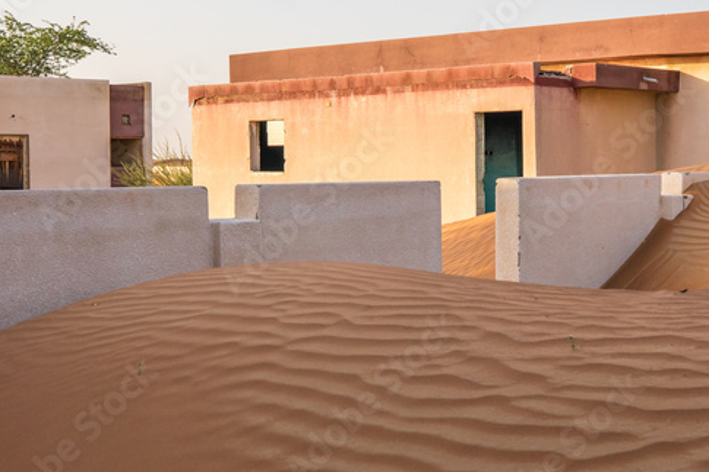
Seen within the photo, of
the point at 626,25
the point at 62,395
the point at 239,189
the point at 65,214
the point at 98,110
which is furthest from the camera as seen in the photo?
the point at 98,110

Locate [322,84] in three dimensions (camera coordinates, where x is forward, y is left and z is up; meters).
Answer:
(18.32, 0.62, 3.00)

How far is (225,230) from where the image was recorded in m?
7.21

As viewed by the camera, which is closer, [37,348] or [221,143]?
[37,348]

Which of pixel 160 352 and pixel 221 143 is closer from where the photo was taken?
pixel 160 352

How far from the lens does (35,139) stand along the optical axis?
22.9m

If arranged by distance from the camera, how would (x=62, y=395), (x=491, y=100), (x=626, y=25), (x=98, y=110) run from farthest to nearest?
(x=98, y=110), (x=626, y=25), (x=491, y=100), (x=62, y=395)

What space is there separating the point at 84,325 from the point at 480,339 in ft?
7.97

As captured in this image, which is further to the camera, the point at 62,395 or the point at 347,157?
the point at 347,157

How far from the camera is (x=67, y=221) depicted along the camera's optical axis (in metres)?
6.14

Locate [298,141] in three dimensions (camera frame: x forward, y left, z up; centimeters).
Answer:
(1869, 109, 191)

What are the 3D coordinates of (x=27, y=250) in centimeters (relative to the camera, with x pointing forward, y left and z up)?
(591, 199, -8)

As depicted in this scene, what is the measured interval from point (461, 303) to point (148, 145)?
23968 millimetres

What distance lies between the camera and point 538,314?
15.8ft

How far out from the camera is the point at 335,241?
8.01m

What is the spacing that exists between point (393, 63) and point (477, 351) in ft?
59.7

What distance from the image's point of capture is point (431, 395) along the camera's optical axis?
12.5 feet

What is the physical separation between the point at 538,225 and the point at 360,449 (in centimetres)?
596

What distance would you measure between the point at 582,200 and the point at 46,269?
5872 mm

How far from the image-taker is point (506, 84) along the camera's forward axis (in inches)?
621

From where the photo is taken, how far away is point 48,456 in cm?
396

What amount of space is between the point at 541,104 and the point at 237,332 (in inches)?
458

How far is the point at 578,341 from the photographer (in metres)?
4.25
